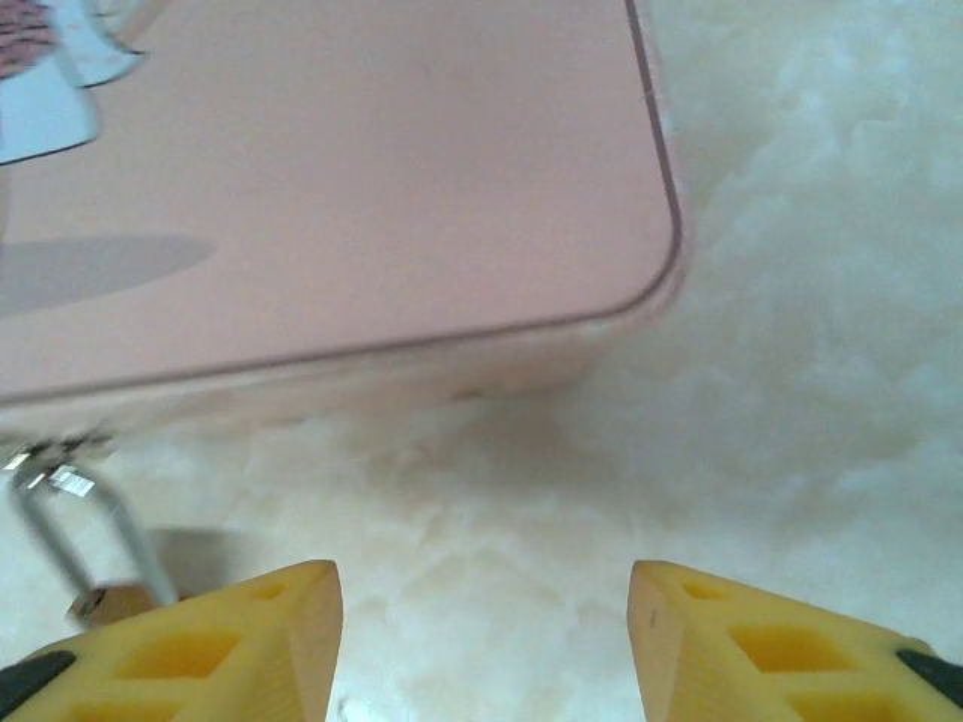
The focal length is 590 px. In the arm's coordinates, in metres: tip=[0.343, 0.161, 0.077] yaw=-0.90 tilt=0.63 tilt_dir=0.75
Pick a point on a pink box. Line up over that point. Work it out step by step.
Pink box: at (312, 206)
Spot straight below the gripper: (499, 541)
Error right in the image ~ -0.025 m
Error up in the image ~ 0.058 m
Image right, in the arm's axes = (cos(yaw), sin(yaw)) = (cos(-0.90), sin(-0.90)) = (0.622, -0.783)
Image up, in the arm's axes = (-sin(yaw), cos(yaw)) = (0.783, 0.622)
Move = error right * image right + error up * image up = -0.025 * (0.622, -0.783) + 0.058 * (0.783, 0.622) = (0.030, 0.056) m
Target = tip + move = (0.343, 0.161) + (0.030, 0.056) = (0.373, 0.217) m
Distance to move = sqrt(0.030**2 + 0.056**2) = 0.064 m
Already lined up (within 0.02 m)? 0.064 >= 0.02, so no
